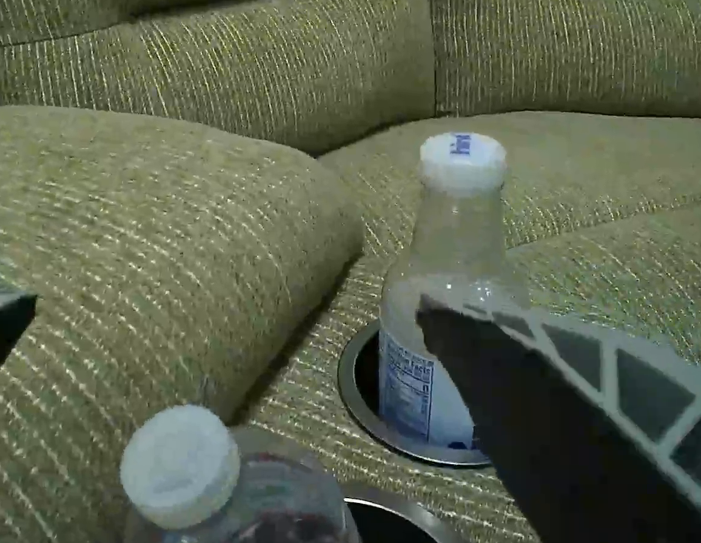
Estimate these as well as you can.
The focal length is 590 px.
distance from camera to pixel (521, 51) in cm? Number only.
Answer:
83.7
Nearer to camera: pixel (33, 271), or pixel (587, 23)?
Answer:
pixel (33, 271)
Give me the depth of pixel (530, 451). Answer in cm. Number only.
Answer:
9.3
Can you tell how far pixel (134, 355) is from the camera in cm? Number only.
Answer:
22.2
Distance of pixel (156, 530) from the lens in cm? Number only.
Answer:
13.8
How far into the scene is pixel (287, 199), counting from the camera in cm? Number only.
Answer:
31.9
